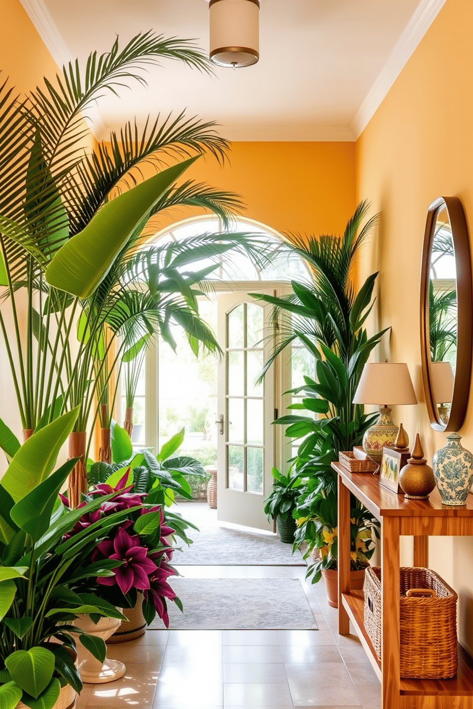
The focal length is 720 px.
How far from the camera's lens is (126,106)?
487 centimetres

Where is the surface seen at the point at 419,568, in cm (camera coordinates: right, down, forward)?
(76, 88, 296)

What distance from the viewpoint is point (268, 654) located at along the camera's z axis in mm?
3224

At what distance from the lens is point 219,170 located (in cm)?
534

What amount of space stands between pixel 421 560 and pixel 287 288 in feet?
9.82

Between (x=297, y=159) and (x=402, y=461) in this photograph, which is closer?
(x=402, y=461)

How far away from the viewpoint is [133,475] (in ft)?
12.3

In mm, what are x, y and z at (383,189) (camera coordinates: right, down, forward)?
(893, -1008, 4368)

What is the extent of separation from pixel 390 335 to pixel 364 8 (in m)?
1.73

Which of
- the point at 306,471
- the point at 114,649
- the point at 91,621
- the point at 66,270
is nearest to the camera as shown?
the point at 66,270

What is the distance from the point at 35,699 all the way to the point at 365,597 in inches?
56.0

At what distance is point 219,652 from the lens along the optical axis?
3.26m

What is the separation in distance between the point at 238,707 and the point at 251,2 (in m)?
3.02

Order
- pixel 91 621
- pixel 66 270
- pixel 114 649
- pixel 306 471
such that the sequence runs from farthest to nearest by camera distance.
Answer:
pixel 306 471
pixel 114 649
pixel 91 621
pixel 66 270

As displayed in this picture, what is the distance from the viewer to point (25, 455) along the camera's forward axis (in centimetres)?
198

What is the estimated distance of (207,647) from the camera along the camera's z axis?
3.32 metres

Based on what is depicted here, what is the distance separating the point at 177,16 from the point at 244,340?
2710mm

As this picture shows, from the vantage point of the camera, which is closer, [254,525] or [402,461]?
[402,461]

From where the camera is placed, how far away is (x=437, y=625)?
2472mm

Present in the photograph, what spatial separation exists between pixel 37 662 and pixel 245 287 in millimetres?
4128

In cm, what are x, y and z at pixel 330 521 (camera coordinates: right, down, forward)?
(51, 91, 391)

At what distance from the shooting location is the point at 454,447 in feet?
8.08

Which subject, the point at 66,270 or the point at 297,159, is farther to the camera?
the point at 297,159
